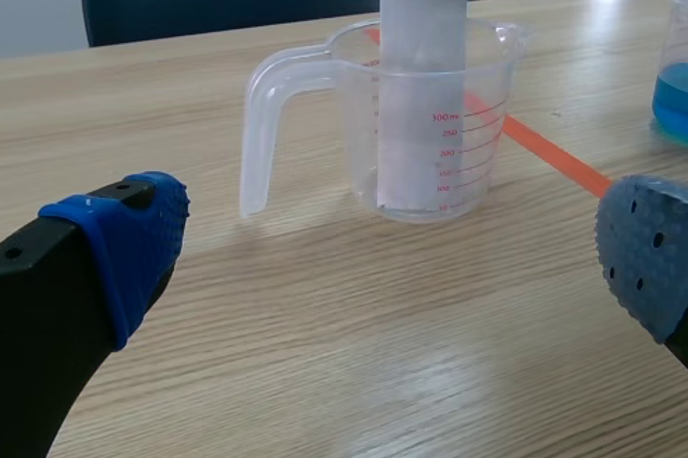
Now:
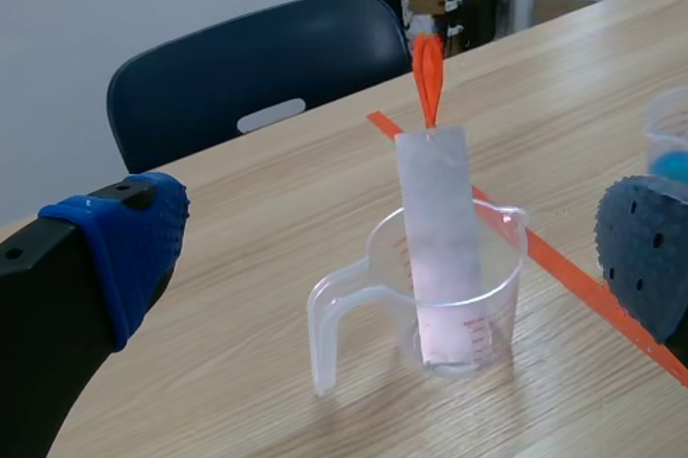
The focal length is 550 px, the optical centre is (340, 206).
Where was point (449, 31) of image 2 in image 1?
hidden
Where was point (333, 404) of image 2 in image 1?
[258, 233]
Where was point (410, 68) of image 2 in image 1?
hidden
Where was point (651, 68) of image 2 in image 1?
[664, 29]
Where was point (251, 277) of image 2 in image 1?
[195, 126]
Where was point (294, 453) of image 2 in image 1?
[197, 270]
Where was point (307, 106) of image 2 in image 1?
hidden
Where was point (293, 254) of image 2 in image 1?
hidden
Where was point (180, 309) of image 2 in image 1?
[105, 142]
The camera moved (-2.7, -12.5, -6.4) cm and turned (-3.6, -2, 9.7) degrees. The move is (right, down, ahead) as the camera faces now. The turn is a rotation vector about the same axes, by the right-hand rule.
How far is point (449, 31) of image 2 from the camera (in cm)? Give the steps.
Same point in image 1: hidden, so can't triangulate
Depth ≈ 192.3 cm
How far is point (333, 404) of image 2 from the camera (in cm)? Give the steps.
Same point in image 1: (258, 233)
Lens distortion: small
Without the rotation = (258, 233) rotated by (3.6, 2, -9.7) degrees = (280, 210)
Disparity in y = 210 − 404 = -194 px
Pixels from centre = 210 − 206 = 4 px
Depth = (focal length × move down − pixels from centre × move ahead) ÷ disparity = (550 × (-12.5) − 4 × (-6.4)) ÷ (-194) = (-6875 − (-25.6)) ÷ (-194) = -6849.4 ÷ (-194) = 35.3 cm
